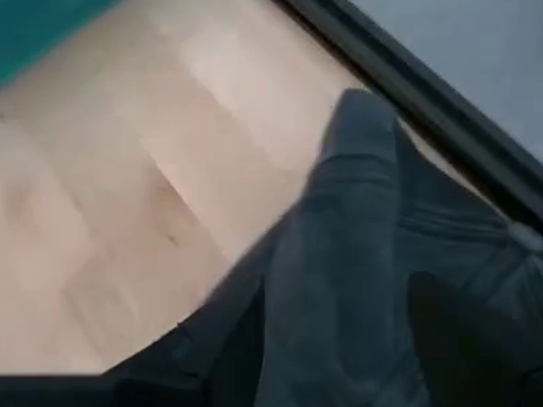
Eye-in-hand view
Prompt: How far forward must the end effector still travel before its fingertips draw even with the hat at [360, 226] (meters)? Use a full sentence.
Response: The approach depth from the fingertips to the hat at [360, 226] is about 0.047 m.

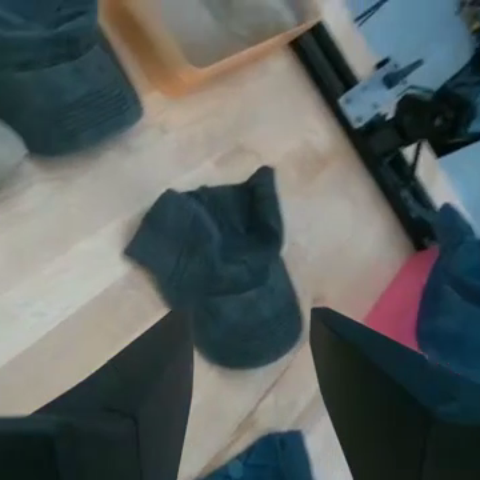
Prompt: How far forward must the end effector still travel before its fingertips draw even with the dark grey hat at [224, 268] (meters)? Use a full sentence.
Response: The approach depth from the fingertips to the dark grey hat at [224, 268] is about 0.271 m.

